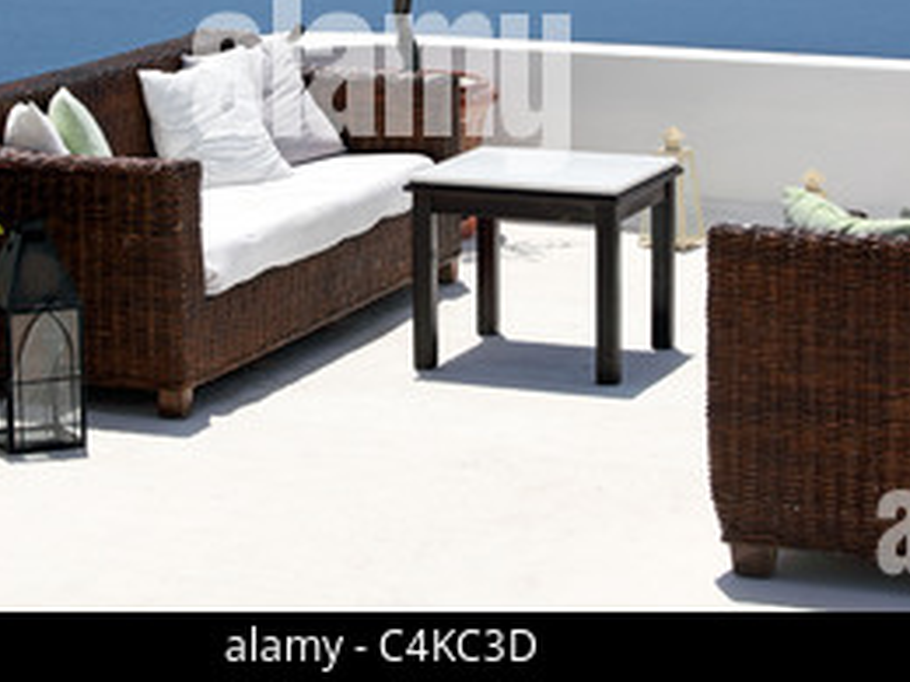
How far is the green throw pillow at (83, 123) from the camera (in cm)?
640.6
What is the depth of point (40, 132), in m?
6.164
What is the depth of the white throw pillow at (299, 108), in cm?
747.7
